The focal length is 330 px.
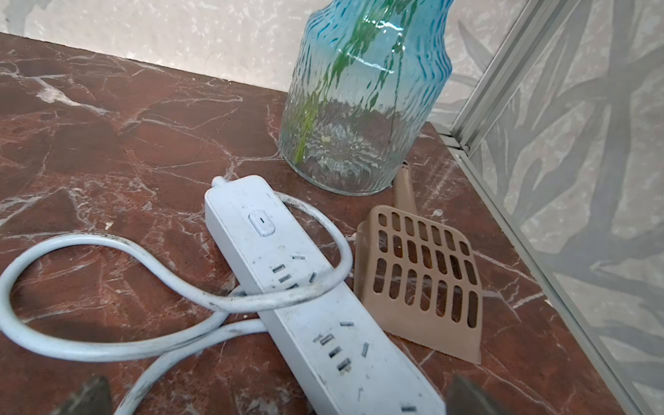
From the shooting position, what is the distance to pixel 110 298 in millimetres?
175

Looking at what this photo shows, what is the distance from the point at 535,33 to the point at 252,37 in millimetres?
351

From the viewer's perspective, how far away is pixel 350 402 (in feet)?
0.509

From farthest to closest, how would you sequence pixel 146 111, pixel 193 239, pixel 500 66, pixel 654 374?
pixel 500 66, pixel 654 374, pixel 146 111, pixel 193 239

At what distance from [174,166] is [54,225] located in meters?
0.096

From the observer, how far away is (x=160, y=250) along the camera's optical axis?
20.8cm

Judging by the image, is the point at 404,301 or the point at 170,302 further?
the point at 404,301

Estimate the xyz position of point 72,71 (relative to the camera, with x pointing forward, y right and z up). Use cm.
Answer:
(30.4, -26.9, 13.2)

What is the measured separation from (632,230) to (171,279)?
40.1 cm

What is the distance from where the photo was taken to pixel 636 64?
0.371 meters

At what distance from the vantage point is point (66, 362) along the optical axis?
0.483 feet

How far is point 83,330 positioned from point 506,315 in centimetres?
28.4

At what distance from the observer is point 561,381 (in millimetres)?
253

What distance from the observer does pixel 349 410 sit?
0.501 ft

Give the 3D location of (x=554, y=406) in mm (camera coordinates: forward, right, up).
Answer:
(237, 134, -115)

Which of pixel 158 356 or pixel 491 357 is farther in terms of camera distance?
pixel 491 357

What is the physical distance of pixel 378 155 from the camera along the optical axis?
0.291 m

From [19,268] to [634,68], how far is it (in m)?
0.527

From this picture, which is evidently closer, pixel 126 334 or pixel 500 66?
pixel 126 334

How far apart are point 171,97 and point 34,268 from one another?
0.700ft

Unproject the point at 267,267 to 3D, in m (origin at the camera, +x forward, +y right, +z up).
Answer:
(0.183, -0.037, -0.031)

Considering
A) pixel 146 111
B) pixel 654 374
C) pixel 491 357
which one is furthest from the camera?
pixel 654 374

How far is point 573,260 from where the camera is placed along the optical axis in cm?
39.9
